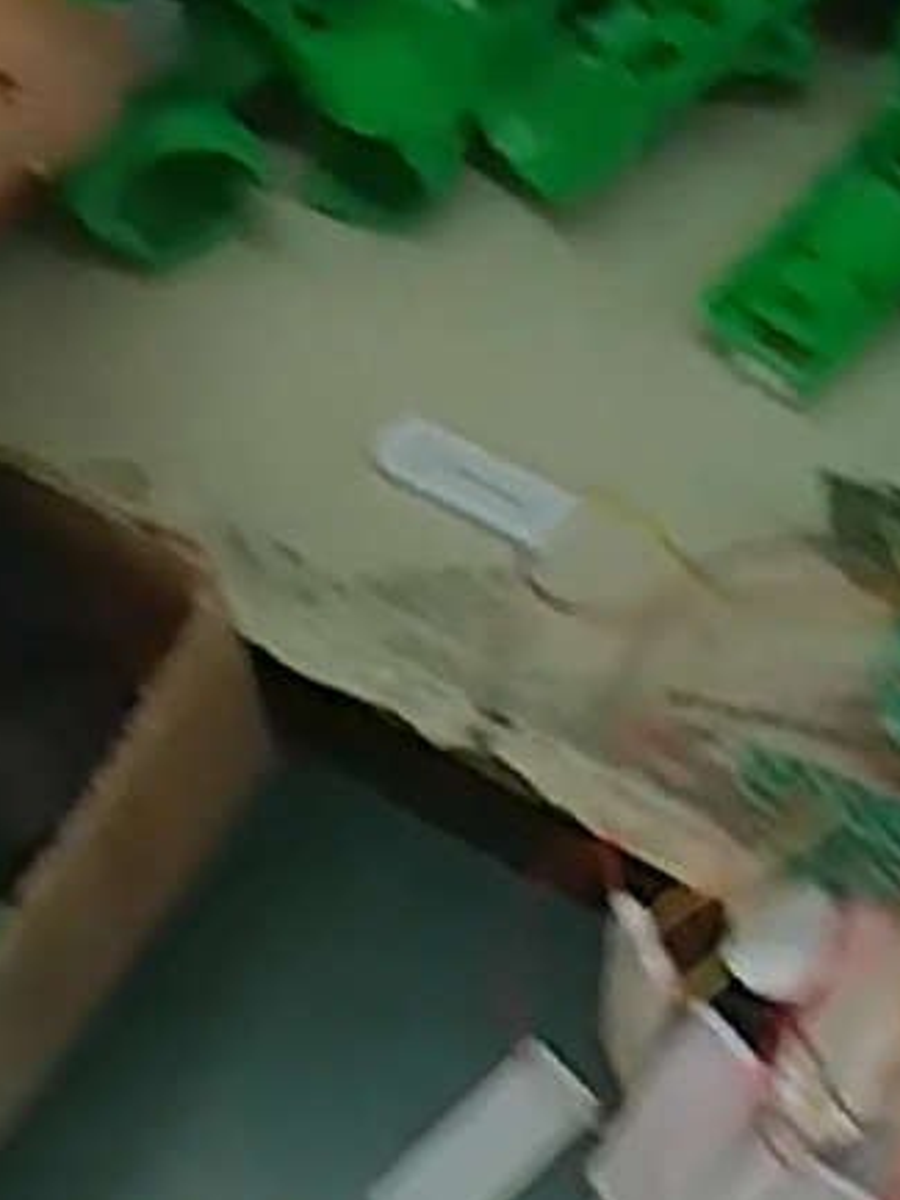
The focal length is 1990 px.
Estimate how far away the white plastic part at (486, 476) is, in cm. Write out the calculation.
Edge pixels: (378, 434), (560, 530)
Real size ≈ 5.6 cm
Apparent size = sqrt((560 - 378)^2 + (530 - 434)^2) = 206 px
Depth = focal length * real size / apparent size = 1990 * 5.6 / 206 = 54.1 cm
